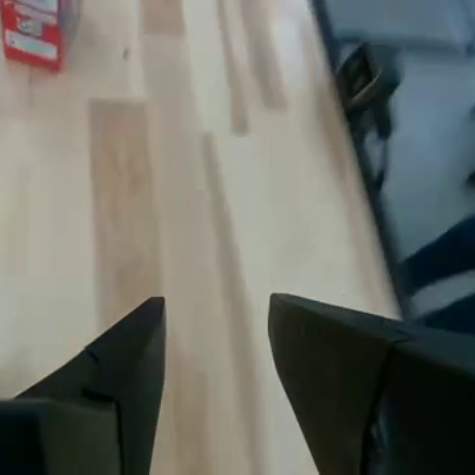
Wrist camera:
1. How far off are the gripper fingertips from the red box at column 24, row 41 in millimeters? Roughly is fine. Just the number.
287
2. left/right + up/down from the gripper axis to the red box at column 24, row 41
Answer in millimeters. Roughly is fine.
left 122, up 87
